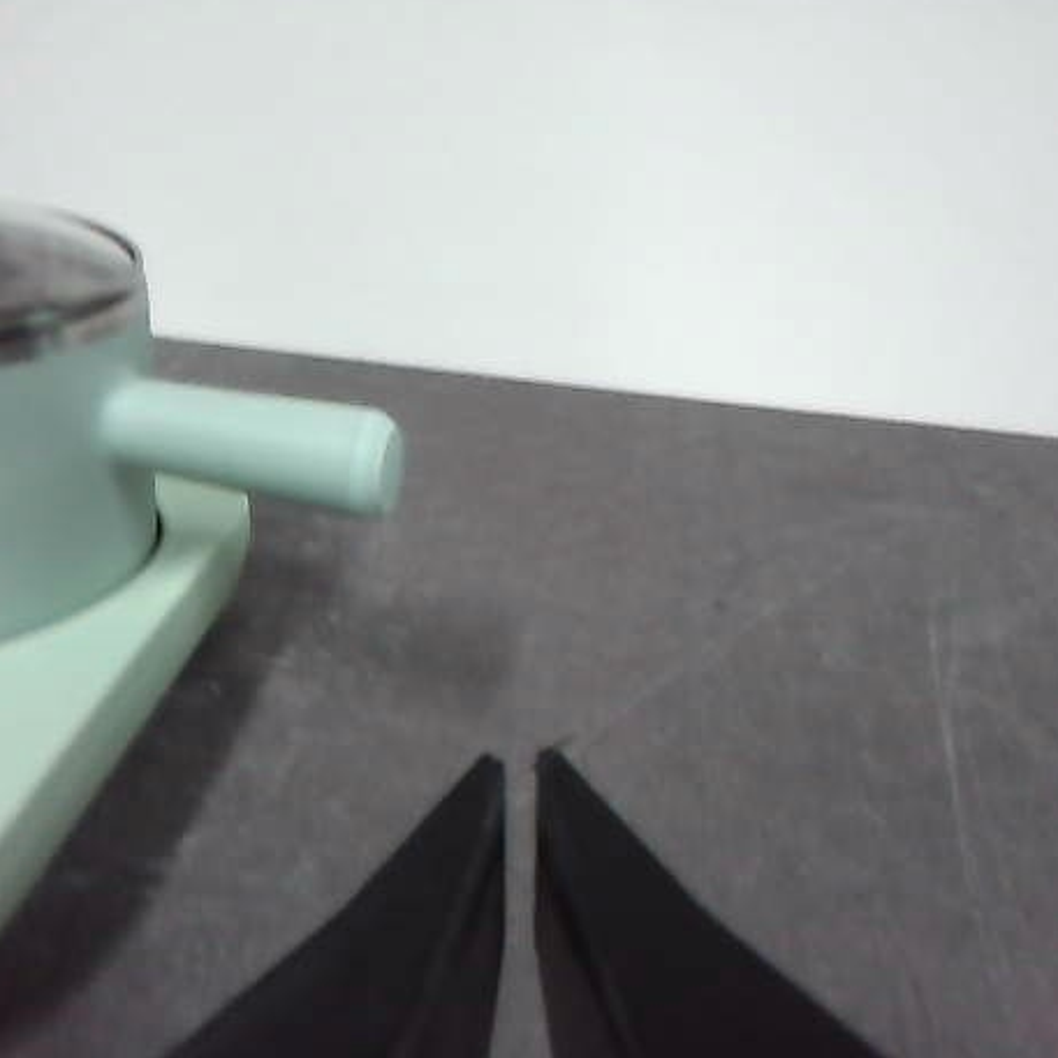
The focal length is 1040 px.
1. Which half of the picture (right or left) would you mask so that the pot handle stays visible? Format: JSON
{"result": "right"}
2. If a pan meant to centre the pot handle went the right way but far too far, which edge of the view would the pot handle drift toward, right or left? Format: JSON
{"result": "right"}
